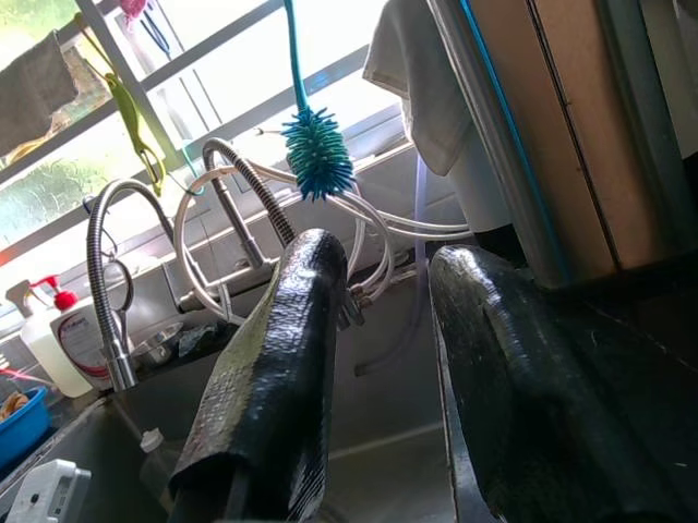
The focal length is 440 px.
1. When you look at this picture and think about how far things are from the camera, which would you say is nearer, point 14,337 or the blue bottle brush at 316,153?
blue bottle brush at 316,153
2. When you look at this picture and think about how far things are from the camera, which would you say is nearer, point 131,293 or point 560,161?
point 560,161
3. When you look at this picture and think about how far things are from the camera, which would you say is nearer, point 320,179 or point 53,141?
point 320,179
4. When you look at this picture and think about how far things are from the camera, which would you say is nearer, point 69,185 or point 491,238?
point 491,238
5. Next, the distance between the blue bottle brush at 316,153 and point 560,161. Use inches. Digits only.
8.2
